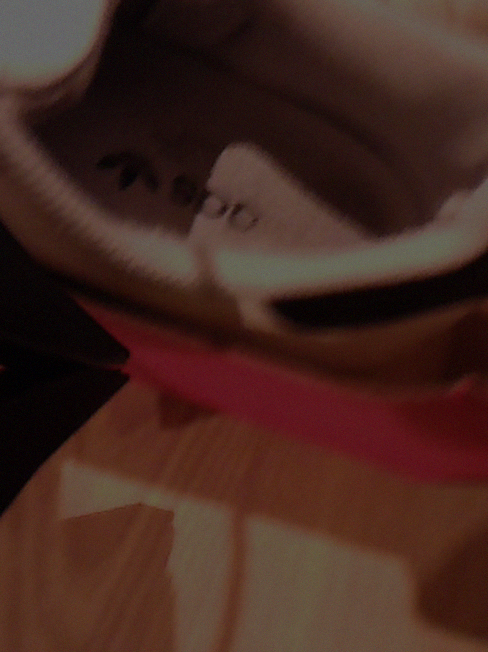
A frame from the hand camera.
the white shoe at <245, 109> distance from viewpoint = 7.8 inches
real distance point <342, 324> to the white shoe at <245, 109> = 3.2 inches
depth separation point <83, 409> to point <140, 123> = 3.4 inches
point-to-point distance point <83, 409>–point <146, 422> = 3.9 inches
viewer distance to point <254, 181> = 8.0 inches
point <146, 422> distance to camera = 8.2 inches
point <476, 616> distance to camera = 8.6 inches
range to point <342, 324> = 5.7 inches
